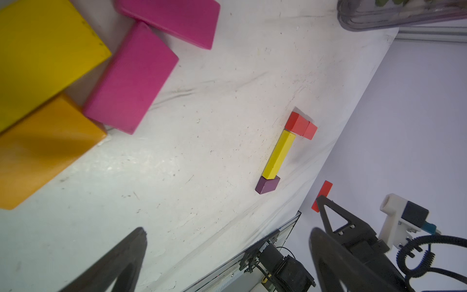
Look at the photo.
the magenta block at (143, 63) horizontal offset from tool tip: Left 5 cm.
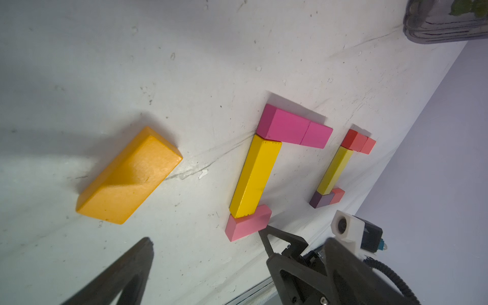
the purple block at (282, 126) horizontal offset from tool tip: Right 4 cm.
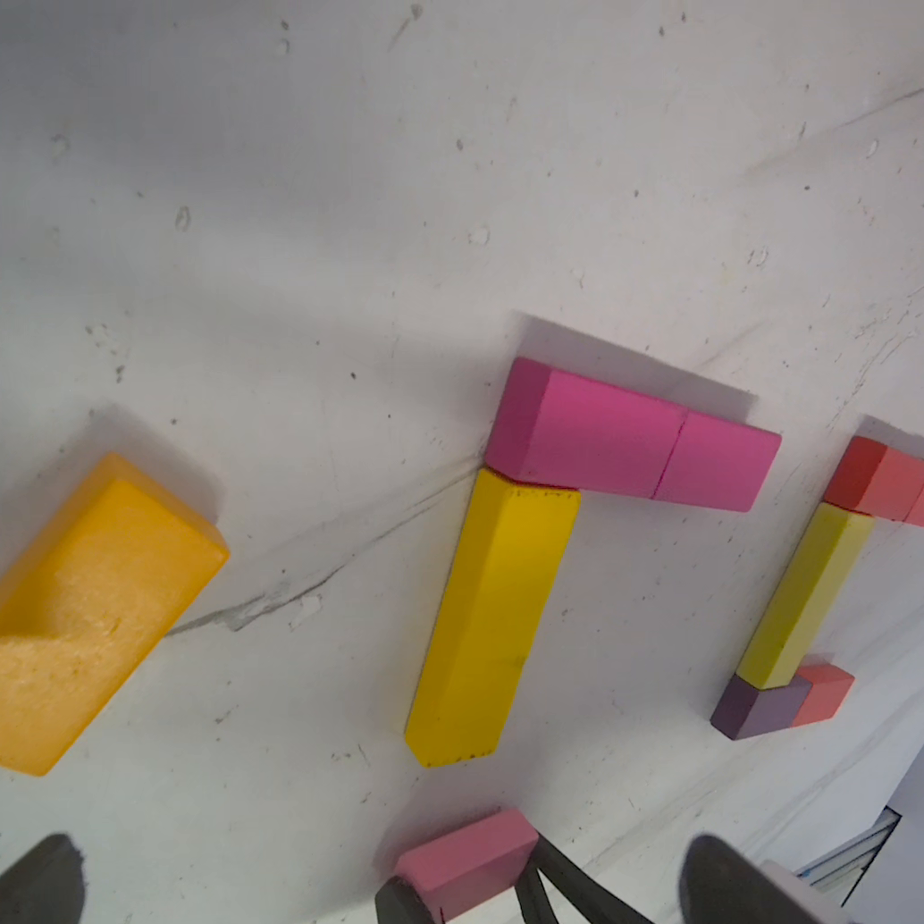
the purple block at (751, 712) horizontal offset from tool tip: Right 18 cm.
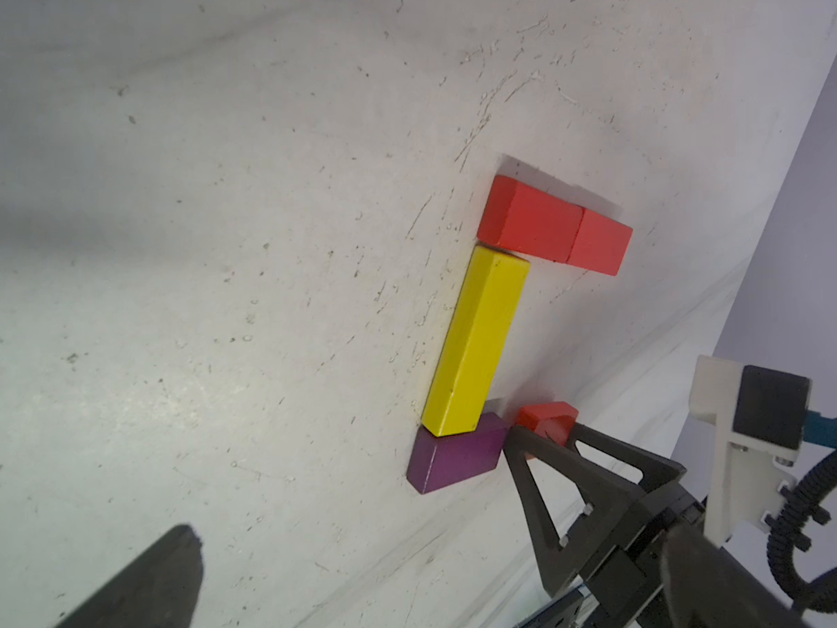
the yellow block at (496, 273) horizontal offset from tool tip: Right 3 cm.
